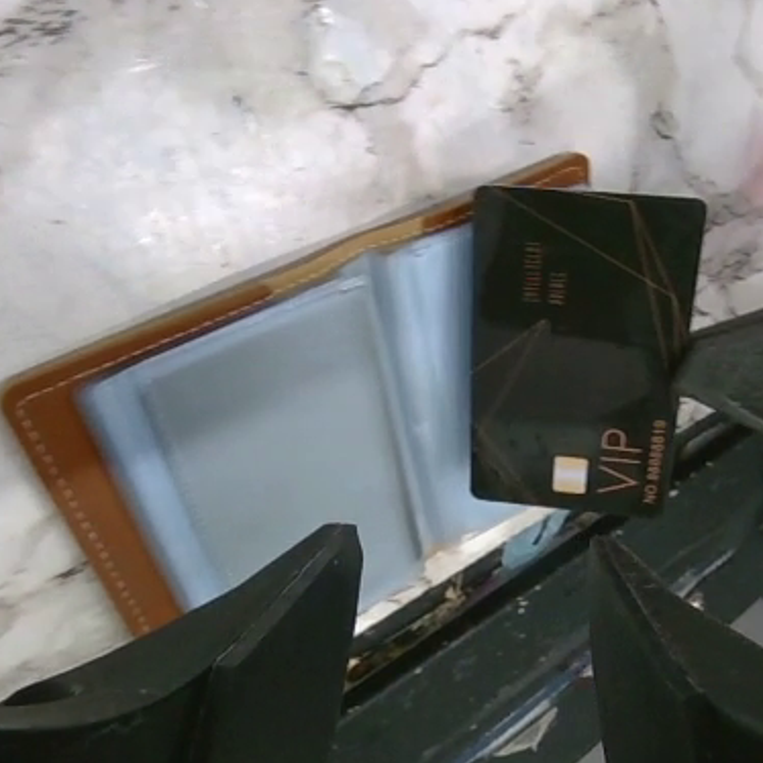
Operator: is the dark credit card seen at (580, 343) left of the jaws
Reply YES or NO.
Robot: NO
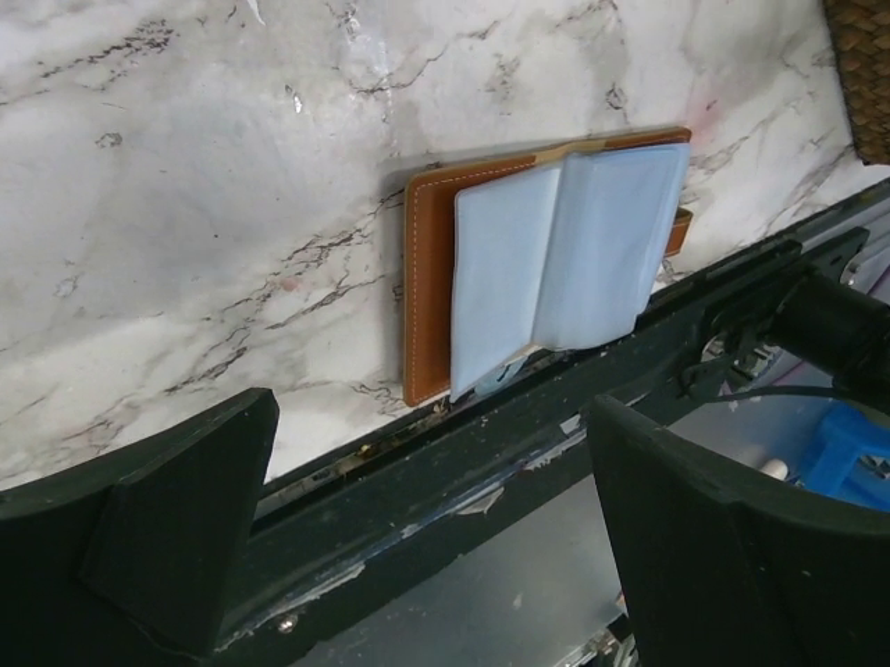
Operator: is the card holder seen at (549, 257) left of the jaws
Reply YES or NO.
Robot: NO
